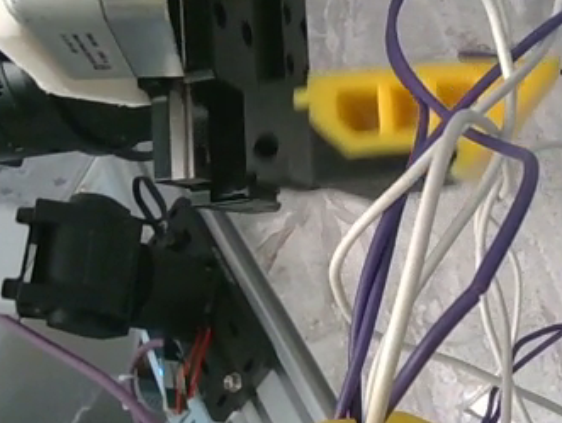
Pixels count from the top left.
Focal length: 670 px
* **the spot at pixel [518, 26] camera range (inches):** 14.9
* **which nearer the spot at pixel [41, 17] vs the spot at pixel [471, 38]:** spot at pixel [41, 17]
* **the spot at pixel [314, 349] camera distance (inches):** 17.1
